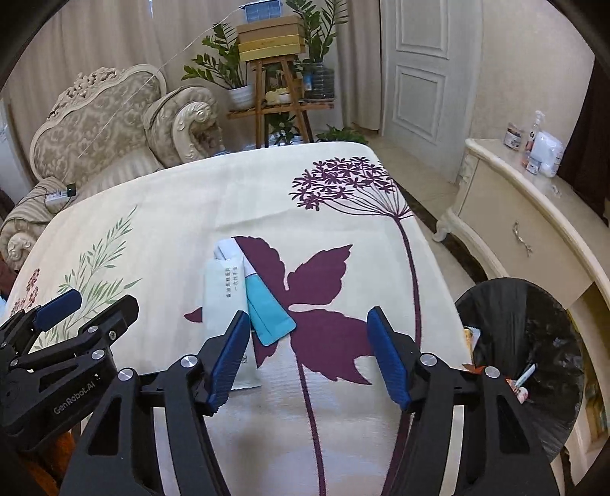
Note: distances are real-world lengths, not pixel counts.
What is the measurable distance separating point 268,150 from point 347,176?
0.131 m

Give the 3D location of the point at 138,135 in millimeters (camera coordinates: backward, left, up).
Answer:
(-1046, 1076, 769)

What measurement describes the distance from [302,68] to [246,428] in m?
1.353

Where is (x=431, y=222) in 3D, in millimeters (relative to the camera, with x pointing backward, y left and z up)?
(-1104, -648, 179)

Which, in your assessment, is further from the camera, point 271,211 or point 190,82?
point 190,82

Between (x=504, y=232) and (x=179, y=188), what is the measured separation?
941 millimetres

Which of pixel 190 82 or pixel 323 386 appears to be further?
pixel 190 82

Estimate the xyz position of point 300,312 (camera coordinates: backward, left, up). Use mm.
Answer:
(-146, 5, -35)

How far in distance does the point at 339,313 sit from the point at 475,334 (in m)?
0.208

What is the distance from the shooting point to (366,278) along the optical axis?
6.14 inches

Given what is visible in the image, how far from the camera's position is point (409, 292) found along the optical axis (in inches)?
5.69

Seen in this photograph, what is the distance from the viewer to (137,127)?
1.017 metres

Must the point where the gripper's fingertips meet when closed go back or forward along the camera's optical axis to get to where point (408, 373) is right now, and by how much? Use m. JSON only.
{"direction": "back", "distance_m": 0.059}

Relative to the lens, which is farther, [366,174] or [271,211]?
[366,174]

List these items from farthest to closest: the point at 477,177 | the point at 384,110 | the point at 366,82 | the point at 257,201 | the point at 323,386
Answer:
the point at 384,110 → the point at 366,82 → the point at 477,177 → the point at 257,201 → the point at 323,386

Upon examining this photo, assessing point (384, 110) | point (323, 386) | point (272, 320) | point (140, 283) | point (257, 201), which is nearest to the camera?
point (323, 386)

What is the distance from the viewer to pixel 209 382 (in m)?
0.068

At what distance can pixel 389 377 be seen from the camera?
0.081m

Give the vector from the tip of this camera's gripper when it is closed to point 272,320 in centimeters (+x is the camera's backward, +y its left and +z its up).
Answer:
(-1.1, 2.3, -0.3)

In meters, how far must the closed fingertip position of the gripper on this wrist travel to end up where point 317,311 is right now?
0.017

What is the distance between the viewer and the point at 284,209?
0.213m

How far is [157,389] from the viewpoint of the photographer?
0.061 m

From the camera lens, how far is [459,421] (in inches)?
3.38

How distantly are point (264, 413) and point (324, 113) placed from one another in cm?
193.1

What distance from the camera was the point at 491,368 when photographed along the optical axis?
0.200ft

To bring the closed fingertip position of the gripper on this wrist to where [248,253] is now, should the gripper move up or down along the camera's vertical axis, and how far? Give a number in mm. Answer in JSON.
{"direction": "up", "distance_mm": 38}

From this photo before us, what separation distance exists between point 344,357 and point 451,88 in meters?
1.634
